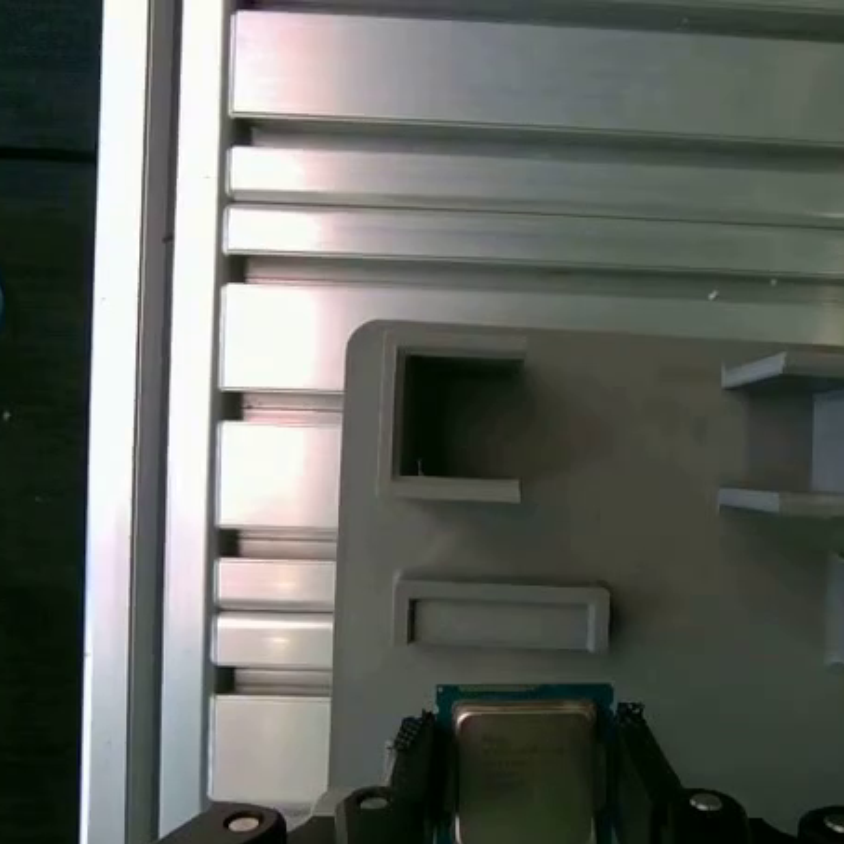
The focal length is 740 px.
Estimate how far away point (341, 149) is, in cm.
21.7
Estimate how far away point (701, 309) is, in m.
0.217
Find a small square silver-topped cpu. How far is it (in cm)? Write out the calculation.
Position in the image: (525, 751)
Endpoints: (458, 776), (595, 776)
Apparent size = 595 − 458 = 137 px
Physical size ≈ 2.7 cm
Depth = focal length × physical size ÷ apparent size = 740 × 2.7 ÷ 137 = 14.6 cm
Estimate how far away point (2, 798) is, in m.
1.041
